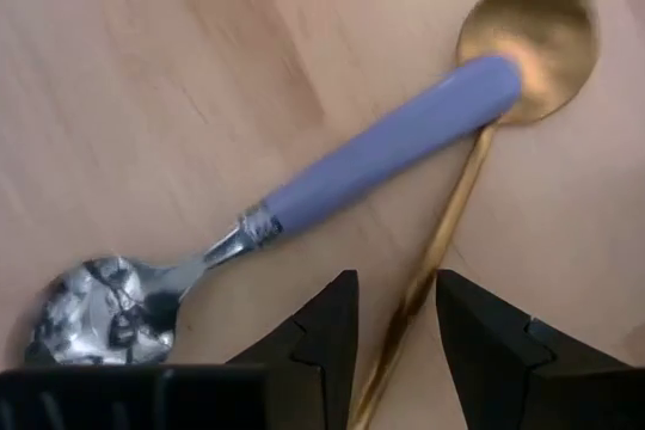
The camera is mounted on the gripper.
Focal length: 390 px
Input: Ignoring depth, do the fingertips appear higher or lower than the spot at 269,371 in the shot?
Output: higher
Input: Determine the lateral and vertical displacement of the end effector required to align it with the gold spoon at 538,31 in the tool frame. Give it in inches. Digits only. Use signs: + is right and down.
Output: [1.7, -2.7]
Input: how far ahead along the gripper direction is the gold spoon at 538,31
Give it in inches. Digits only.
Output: 1.4
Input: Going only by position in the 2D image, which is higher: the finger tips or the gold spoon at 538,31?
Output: the gold spoon at 538,31
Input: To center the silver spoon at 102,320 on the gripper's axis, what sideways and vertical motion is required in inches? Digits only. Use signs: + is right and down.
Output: [-3.2, 0.3]
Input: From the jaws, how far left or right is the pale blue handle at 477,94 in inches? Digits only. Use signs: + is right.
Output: 0.9
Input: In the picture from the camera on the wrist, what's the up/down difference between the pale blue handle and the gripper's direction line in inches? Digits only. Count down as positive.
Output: -1.9
